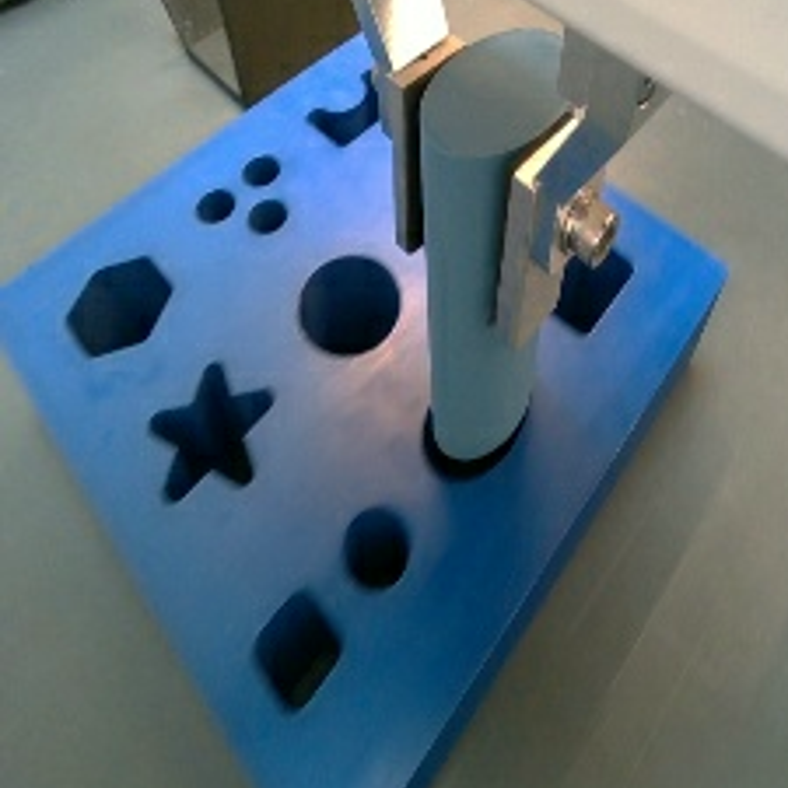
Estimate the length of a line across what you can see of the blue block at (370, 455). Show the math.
True span ~ 23.7 cm
Opposite edges: (48, 256), (555, 569)
Span in pixels = sqrt((555 - 48)**2 + (569 - 256)**2) = 596 px
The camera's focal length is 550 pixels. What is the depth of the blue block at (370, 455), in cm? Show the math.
Distance = focal length * true span / span in pixels = 550 * 23.7 / 596 = 21.9 cm
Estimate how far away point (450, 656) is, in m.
0.164
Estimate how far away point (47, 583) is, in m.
0.226
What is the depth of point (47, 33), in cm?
42.6
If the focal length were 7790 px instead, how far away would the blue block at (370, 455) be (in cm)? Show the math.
Distance = focal length * true span / span in pixels = 7790 * 23.7 / 596 = 309.8 cm
